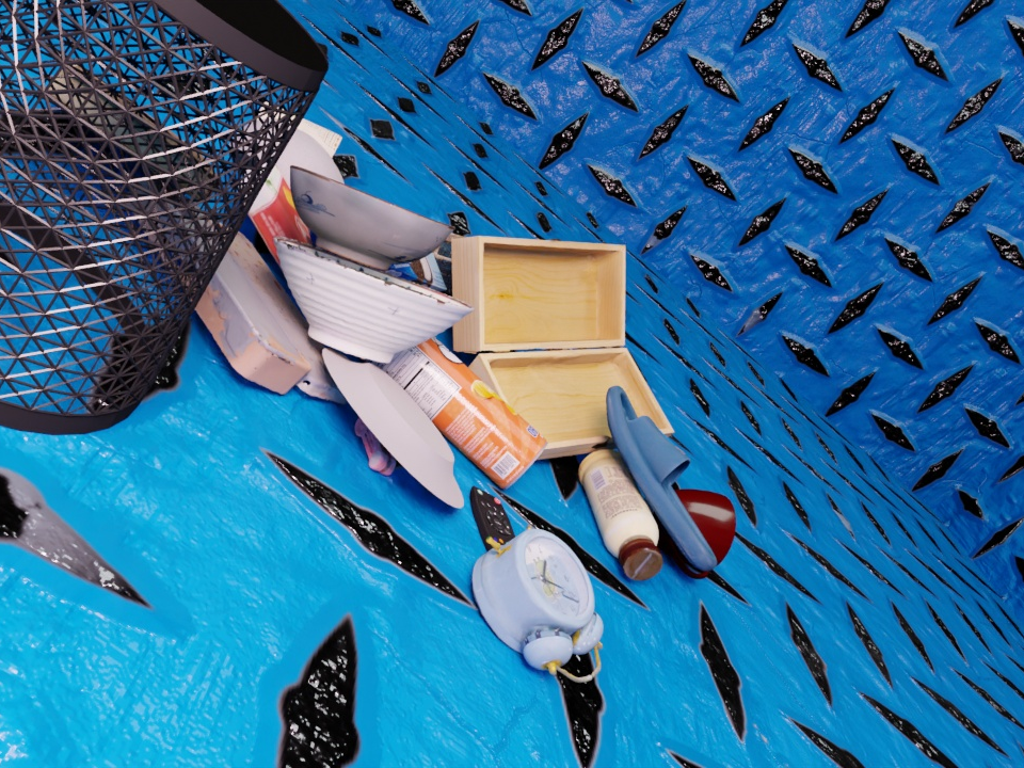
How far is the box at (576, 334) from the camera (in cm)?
110.1
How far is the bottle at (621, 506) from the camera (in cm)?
101.1
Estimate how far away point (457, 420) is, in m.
0.889
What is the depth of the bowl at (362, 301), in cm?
82.5
